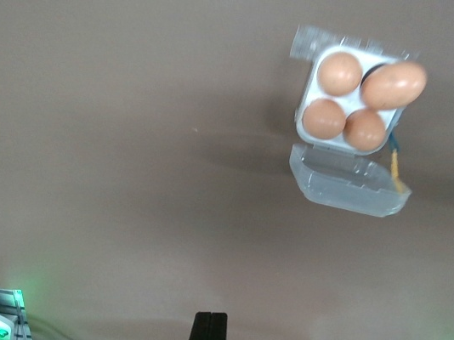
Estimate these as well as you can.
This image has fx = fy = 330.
How wide does the orange-brown egg near (324, 118) measure? Round it.
approx. 4cm
How far away does the orange-brown egg near (324, 118) sit from the point where this was shot? Round it.
approx. 33cm
